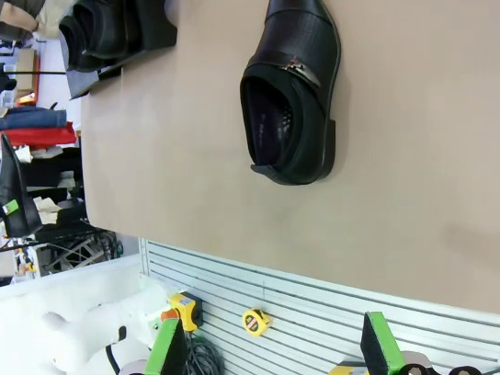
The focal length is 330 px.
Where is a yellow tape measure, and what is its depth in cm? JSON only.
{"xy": [255, 321], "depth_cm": 70.1}
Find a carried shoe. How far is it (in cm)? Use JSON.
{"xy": [77, 60], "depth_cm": 52.3}
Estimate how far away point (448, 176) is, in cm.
30.8
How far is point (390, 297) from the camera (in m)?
0.514
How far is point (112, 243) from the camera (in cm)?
311.9
